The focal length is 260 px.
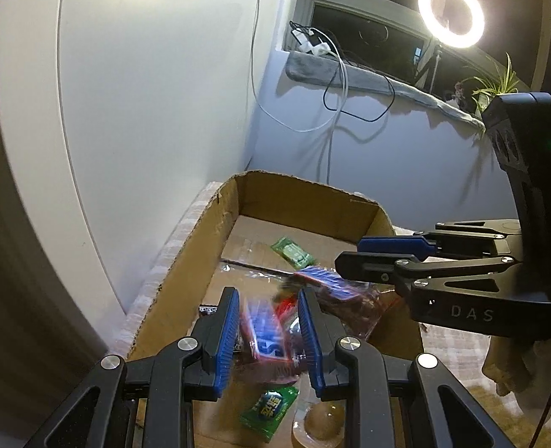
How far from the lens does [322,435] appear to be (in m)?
0.126

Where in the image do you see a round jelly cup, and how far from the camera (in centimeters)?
(322, 420), 13.1 centimeters

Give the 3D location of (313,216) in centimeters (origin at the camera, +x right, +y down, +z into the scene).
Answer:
(4.3, -0.9, 29.8)

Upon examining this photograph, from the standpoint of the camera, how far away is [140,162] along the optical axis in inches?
7.20

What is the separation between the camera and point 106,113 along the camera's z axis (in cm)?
12.3

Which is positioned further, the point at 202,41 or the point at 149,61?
the point at 202,41

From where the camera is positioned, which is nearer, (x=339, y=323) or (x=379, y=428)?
(x=379, y=428)

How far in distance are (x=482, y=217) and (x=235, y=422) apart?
0.993 meters

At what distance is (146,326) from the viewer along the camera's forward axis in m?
0.122

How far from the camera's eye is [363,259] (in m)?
0.150

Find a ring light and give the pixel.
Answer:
(451, 11)

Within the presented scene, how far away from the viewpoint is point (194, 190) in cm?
33.3

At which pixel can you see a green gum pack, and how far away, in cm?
[269,410], 13.9 cm

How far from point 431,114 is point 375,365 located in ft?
2.451

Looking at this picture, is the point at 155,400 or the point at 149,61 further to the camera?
the point at 149,61

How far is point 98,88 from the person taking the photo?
0.352 feet

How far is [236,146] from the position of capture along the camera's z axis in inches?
20.10

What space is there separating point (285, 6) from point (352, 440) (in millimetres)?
796

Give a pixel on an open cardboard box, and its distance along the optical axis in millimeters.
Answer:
(198, 251), 196 millimeters

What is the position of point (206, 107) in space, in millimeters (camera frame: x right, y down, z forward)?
(-85, -146, 294)

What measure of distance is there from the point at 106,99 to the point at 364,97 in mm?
642

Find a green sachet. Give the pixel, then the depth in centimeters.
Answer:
(293, 251), 26.3 centimeters
